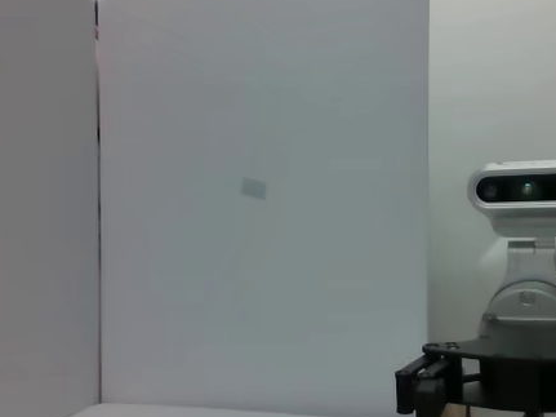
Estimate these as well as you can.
[request] Depth of pixel [536, 111] from the viewer? Measure in m. A rough figure will do.
[reply] 1.97m
[request] Roughly how far is pixel [542, 32] from pixel [177, 288] in the actual scene? Measure in m. A rough figure will do.
[reply] 1.37m
[request] For this image, determine the depth of pixel [330, 112]. Measure in m. A rough figure will do.
[reply] 0.92m
